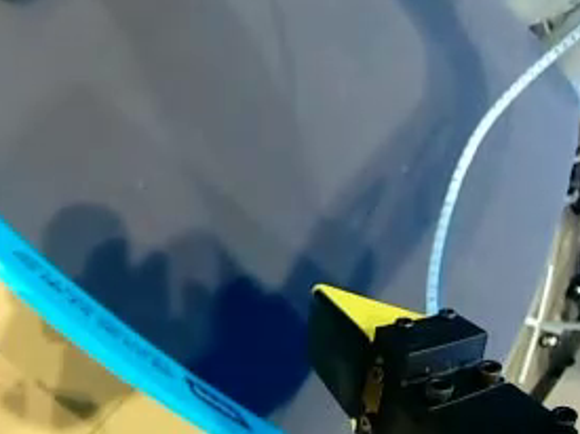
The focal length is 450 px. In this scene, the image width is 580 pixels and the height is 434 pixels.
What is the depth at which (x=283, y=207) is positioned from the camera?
1.360 ft

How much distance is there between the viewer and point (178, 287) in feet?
1.22

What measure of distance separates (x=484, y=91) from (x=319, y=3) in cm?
25.2

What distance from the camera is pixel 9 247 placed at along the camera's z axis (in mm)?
253

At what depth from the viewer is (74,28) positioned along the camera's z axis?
354mm

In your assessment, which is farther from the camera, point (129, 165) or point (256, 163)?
point (256, 163)

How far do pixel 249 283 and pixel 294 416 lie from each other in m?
0.14

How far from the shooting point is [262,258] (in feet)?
1.32

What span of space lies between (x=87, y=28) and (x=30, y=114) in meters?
0.10

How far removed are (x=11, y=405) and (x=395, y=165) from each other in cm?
43.2

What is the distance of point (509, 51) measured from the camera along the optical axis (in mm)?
573

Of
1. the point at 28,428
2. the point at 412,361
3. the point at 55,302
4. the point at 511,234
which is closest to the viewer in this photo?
the point at 412,361

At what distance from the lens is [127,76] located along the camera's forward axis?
1.212ft

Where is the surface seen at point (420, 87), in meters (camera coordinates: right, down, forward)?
(0.159, -0.140, 0.494)

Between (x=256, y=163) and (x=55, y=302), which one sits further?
(x=256, y=163)

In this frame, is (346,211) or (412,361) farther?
(346,211)

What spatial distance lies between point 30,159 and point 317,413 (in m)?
0.36

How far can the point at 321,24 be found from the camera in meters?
0.45

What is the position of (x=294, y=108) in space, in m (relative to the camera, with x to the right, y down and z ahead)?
(0.006, -0.104, 0.429)

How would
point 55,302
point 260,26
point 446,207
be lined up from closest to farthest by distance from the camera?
point 55,302 < point 260,26 < point 446,207

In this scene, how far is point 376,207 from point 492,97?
0.816ft

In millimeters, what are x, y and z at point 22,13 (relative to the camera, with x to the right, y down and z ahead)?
(-249, -191, 334)

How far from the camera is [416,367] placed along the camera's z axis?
8.3 cm
